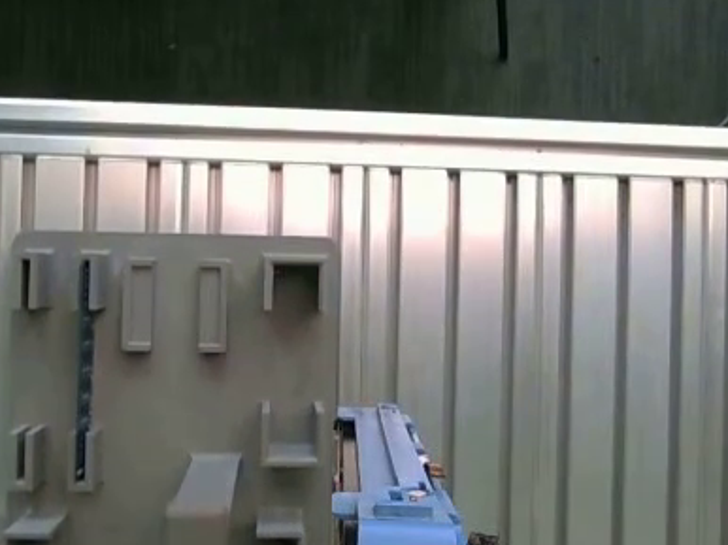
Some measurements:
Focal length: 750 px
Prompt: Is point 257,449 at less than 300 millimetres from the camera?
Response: No.

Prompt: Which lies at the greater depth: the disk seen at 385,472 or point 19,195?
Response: Point 19,195.

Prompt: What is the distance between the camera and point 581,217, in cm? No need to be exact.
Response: 51 centimetres.

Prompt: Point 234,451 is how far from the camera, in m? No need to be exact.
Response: 0.48 metres.

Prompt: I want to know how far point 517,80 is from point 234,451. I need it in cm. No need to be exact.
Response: 108 centimetres.

